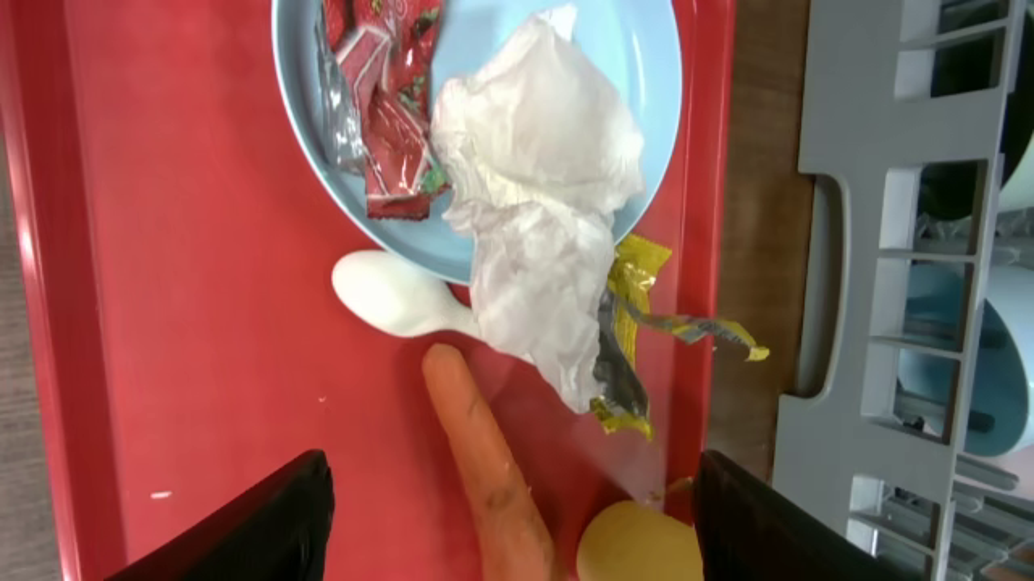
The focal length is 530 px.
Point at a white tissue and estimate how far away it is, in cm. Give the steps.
Position in the image: (537, 137)
Opposite edges: (503, 47), (597, 350)
Apparent span = √((597 - 503)² + (350 - 47)²) = 317 px
Real span ≈ 12.9 cm
Distance from the camera = focal length × real span / apparent span = 530 × 12.9 / 317 = 21.6 cm
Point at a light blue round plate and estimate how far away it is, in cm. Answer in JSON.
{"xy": [626, 33], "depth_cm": 25.6}
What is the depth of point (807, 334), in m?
0.362
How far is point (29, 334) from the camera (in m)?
0.163
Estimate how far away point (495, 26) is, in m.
0.229
